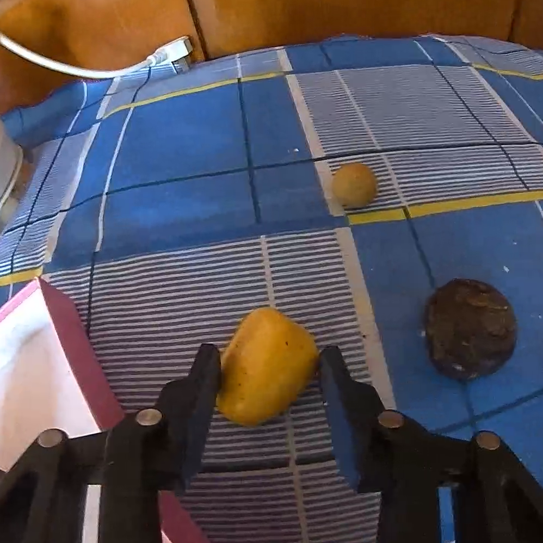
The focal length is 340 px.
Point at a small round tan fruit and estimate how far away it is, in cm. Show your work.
Location: (355, 184)
Edge pixels: (354, 162), (354, 208)
Span in pixels = 208 − 162 = 46 px
Physical span ≈ 2.3 cm
Distance from the camera = focal length × physical span / span in pixels = 340 × 2.3 / 46 = 17.0 cm
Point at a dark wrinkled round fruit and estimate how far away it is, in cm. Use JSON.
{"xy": [469, 328], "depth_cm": 11.2}
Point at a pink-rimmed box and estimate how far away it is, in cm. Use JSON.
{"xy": [64, 323], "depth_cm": 13.0}
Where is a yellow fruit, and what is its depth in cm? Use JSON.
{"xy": [266, 366], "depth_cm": 10.9}
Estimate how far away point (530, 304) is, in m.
0.131
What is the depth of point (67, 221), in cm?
18.9
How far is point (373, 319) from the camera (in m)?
0.141
